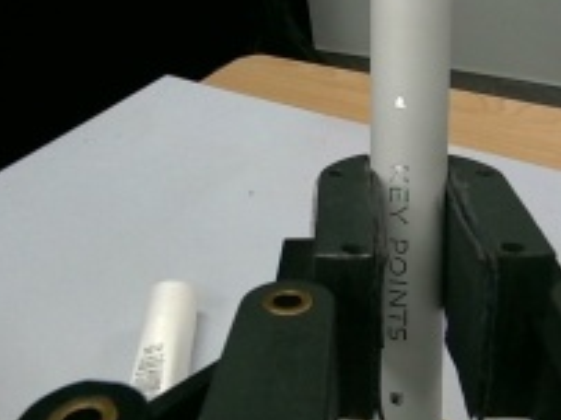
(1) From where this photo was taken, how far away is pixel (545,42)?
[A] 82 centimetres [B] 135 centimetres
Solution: B
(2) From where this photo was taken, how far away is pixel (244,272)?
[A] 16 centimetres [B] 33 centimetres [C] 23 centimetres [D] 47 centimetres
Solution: B
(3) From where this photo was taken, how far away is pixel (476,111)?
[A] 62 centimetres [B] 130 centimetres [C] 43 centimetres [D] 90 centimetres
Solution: C
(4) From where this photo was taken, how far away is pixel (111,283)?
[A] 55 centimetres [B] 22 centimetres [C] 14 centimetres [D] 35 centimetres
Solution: D
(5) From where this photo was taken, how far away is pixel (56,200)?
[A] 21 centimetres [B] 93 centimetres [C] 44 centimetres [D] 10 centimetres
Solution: C
